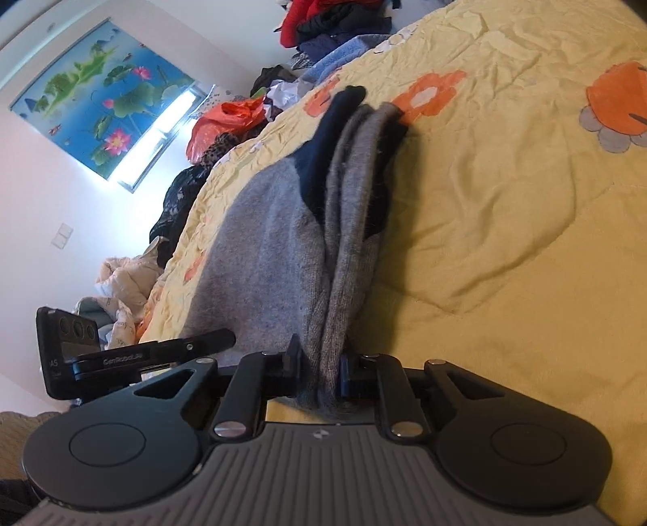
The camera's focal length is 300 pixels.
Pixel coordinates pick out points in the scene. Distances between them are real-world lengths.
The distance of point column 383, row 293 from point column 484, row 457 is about 11.9 centimetres.
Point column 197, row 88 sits 222.1 centimetres from the camera.
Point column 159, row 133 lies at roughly 204.7 centimetres from the camera.
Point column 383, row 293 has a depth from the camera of 16.1 centimetres.
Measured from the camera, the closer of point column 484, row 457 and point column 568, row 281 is point column 484, row 457.
